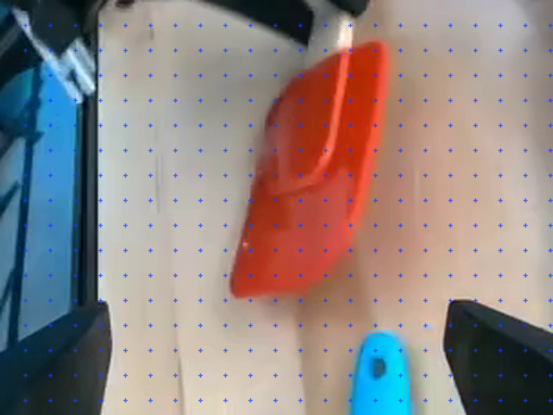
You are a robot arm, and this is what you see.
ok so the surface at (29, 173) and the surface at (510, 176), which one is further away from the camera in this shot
the surface at (29, 173)

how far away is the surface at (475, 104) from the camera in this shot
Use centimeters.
19 cm

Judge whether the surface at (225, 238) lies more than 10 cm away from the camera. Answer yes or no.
yes

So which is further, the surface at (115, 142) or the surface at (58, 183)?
the surface at (58, 183)

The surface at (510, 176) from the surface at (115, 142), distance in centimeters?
22 cm

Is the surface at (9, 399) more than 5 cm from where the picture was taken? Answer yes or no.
yes

